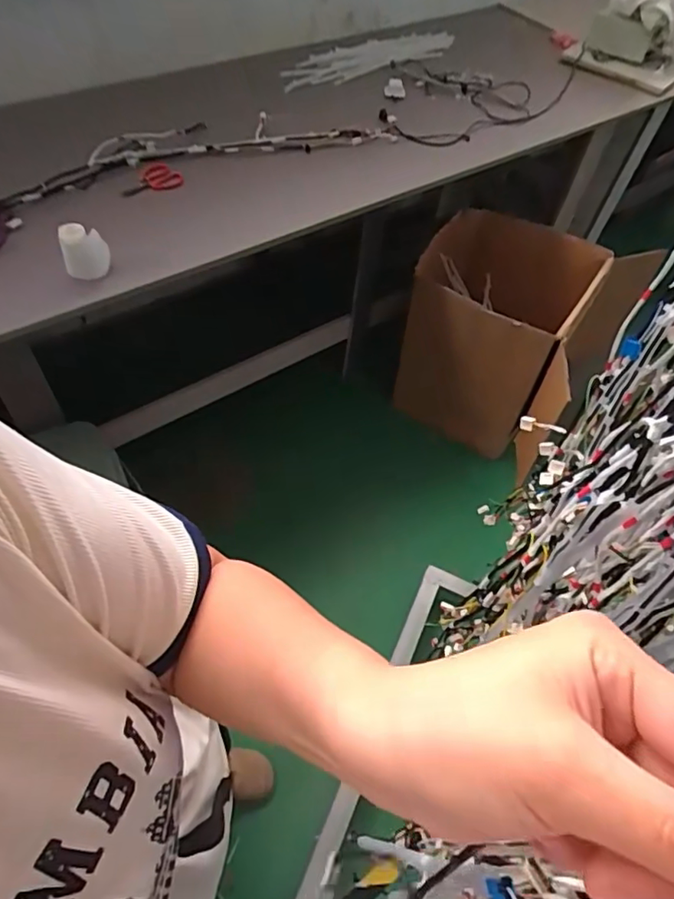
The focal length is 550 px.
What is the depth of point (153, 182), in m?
1.277
